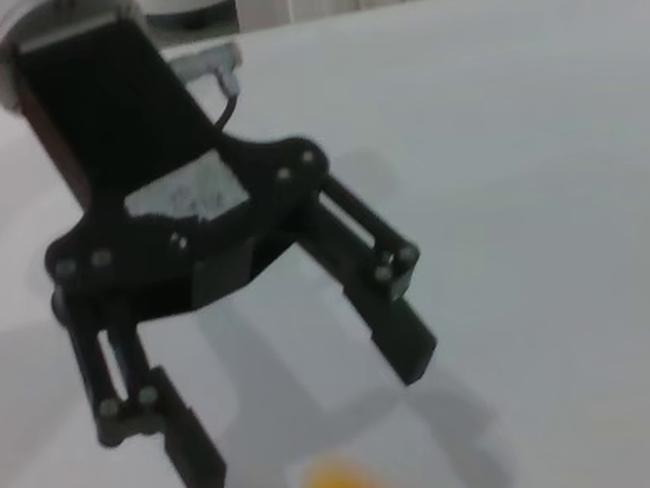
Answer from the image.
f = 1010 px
Operator: Between the surface at (174, 301) and the surface at (371, 71), what's the distance, in millimeters? A rough figure will do. Reply in plain English.
Robot: The 3D distance between the surface at (174, 301) and the surface at (371, 71) comes to 349 mm.
Operator: closer to camera: the surface at (174, 301) or the surface at (371, 71)? Reply in plain English.
Robot: The surface at (174, 301) and the surface at (371, 71) differ in depth, and the closer of them is the surface at (174, 301).
Operator: in the picture how much farther away the surface at (4, 199) is than the surface at (490, 299)
Report lengths in millimeters. A rough figure will do. Reply in plain English.
Robot: From the viewpoint, the surface at (4, 199) is farther than the surface at (490, 299) by approximately 117 mm.
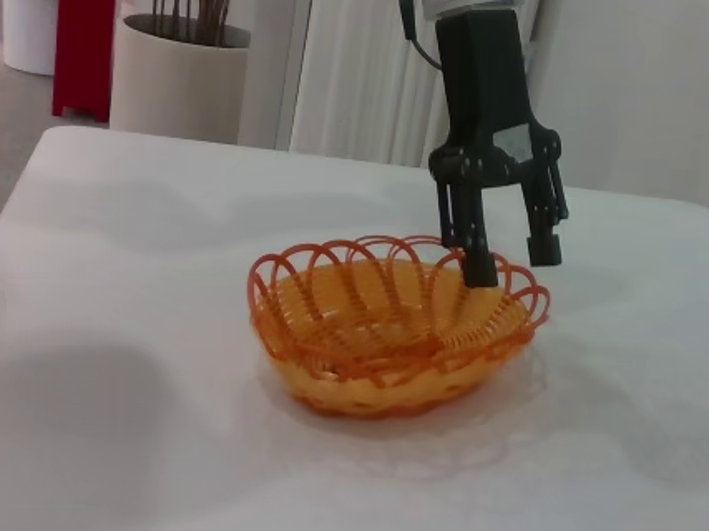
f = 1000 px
Operator: Between the surface at (578, 307) and the surface at (558, 68), what's the distance, in millimeters? A rough figure will do. Reply in plain English.
Robot: The 3D distance between the surface at (578, 307) and the surface at (558, 68) comes to 1173 mm.
Operator: closer to camera: the surface at (479, 500) or the surface at (132, 60)? Reply in plain English.
Robot: The surface at (479, 500) and the surface at (132, 60) differ in depth, and the closer of them is the surface at (479, 500).
Operator: in the picture how much farther away the surface at (578, 307) is than the surface at (316, 399)
Report lengths in millimeters. A rough figure will do. Reply in plain English.
Robot: From the viewpoint, the surface at (578, 307) is farther than the surface at (316, 399) by approximately 182 mm.
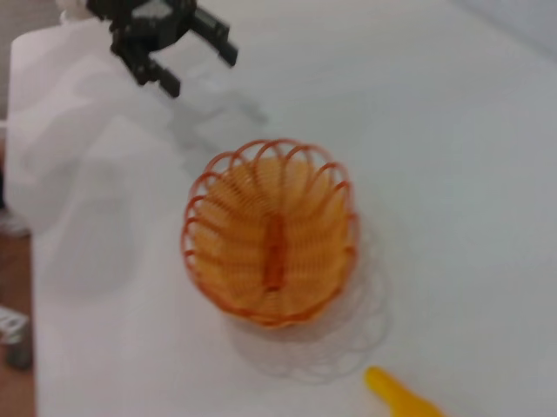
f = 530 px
Operator: Between the surface at (446, 76) and the surface at (525, 119), what's the distance, in millimeters? A rough figure will do. Reply in plain English.
Robot: The 3D distance between the surface at (446, 76) and the surface at (525, 119) comes to 114 mm.
Operator: closer to camera: the surface at (525, 119) or the surface at (304, 327)? Reply in plain English.
Robot: The surface at (525, 119) and the surface at (304, 327) differ in depth, and the closer of them is the surface at (304, 327).
Operator: in the picture how much farther away the surface at (313, 217) is than the surface at (139, 361)
Report lengths in millimeters. A rough figure will do. Reply in plain English.
Robot: From the viewpoint, the surface at (313, 217) is farther than the surface at (139, 361) by approximately 71 mm.
